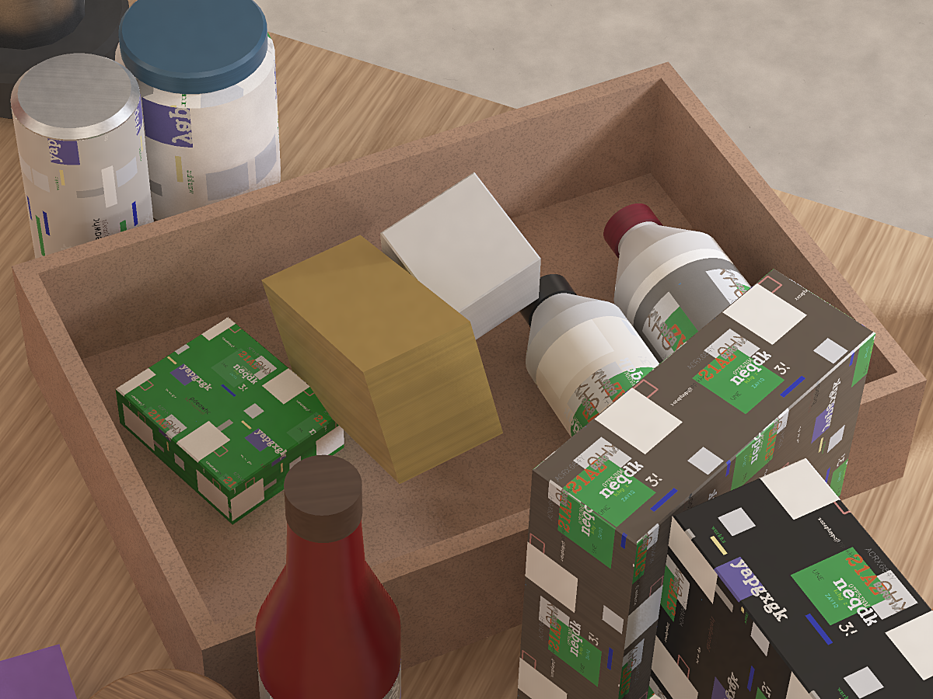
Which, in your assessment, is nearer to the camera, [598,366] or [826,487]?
[826,487]

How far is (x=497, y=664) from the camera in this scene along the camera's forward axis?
1.140 m

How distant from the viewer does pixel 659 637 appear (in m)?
1.001

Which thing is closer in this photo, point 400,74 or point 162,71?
point 162,71

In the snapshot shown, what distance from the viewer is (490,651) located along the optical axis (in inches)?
45.07

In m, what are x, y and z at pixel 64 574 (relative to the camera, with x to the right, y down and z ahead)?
(-0.197, 0.110, 1.170)

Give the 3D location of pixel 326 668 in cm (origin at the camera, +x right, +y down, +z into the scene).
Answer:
(-5.6, 12.8, 95.9)

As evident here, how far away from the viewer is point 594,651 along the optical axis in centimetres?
101.1

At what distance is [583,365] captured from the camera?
1.194 meters

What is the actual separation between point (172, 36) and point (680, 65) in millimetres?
1204

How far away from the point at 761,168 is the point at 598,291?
1.034 m

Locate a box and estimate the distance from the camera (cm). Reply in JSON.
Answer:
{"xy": [227, 419], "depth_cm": 119.9}

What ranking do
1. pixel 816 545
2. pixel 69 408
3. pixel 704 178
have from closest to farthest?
pixel 816 545, pixel 69 408, pixel 704 178

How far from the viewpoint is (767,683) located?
3.014ft

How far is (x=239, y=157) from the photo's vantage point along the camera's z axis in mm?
1293

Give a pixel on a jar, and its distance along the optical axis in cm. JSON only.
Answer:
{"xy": [203, 99], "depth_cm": 125.8}

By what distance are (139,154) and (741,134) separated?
3.875ft

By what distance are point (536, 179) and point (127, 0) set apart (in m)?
0.280

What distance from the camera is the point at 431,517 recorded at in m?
1.195
